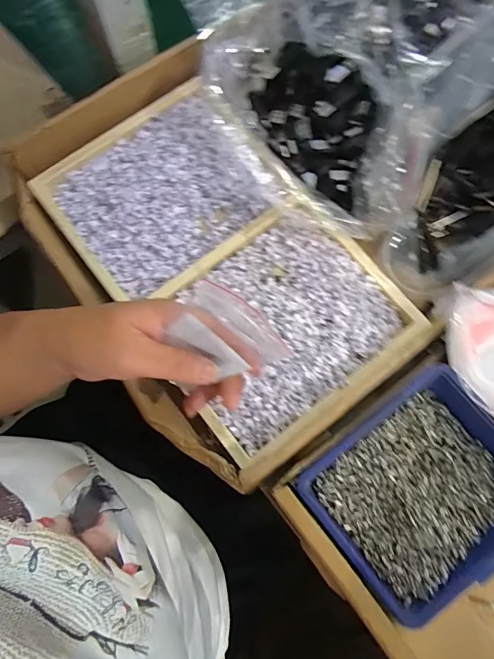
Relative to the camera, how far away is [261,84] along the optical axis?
0.400m

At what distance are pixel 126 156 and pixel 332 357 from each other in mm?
267

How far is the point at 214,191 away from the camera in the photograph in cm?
39.5

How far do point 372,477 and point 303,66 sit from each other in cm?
37.0

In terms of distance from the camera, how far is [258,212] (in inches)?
14.97

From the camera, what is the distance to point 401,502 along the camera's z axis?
0.308m

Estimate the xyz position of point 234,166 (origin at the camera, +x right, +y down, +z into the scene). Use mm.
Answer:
(-11, -151, 391)

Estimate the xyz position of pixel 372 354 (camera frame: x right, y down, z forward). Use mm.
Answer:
(102, 21, 344)

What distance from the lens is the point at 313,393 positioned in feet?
1.126

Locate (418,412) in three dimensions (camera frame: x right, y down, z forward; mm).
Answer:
(130, 63, 318)

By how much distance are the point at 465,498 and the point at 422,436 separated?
5.1cm

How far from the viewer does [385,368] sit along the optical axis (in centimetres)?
32.0

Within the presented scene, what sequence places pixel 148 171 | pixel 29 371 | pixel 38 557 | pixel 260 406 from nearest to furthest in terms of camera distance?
1. pixel 38 557
2. pixel 29 371
3. pixel 260 406
4. pixel 148 171

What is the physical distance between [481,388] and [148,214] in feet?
1.001

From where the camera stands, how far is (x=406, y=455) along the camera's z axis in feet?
1.059

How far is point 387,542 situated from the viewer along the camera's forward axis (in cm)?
30.0

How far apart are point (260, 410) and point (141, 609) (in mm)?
152

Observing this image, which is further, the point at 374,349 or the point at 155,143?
the point at 155,143

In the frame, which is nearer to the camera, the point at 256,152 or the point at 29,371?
the point at 29,371

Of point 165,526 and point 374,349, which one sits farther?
point 165,526

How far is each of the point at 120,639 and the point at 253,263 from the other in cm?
28.6

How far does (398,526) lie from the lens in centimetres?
30.4

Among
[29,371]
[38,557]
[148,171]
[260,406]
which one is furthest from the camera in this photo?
[148,171]
